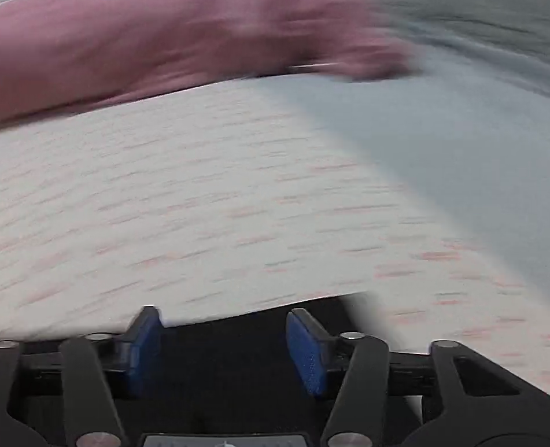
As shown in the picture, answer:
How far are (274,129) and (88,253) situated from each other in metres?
0.271

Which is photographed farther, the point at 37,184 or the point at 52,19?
the point at 52,19

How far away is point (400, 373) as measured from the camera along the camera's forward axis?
90mm

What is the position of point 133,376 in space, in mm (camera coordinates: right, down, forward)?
(-31, 34, 87)

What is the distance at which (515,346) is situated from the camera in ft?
0.734

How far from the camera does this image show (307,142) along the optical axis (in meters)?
0.462

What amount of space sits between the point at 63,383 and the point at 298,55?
2.340 ft

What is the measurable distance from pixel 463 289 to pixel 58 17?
0.650m

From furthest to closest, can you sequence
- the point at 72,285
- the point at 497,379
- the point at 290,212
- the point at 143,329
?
the point at 290,212 → the point at 72,285 → the point at 143,329 → the point at 497,379

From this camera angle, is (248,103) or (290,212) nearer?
(290,212)

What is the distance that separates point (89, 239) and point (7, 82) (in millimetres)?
383

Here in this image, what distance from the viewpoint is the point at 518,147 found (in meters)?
0.471

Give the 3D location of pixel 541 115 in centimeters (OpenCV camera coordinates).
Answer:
(42.8, -16.4, 56.7)

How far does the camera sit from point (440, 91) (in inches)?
25.39

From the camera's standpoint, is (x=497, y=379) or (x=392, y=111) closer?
(x=497, y=379)

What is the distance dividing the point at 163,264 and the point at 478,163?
34.4 cm

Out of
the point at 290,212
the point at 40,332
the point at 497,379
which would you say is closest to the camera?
the point at 497,379

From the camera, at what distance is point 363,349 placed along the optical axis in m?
0.095

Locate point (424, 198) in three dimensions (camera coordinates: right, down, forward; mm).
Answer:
(135, -21, 367)

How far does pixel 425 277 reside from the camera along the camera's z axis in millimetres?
279

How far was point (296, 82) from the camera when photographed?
65.0 cm

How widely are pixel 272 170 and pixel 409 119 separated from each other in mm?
233

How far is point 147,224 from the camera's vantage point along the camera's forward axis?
329 mm
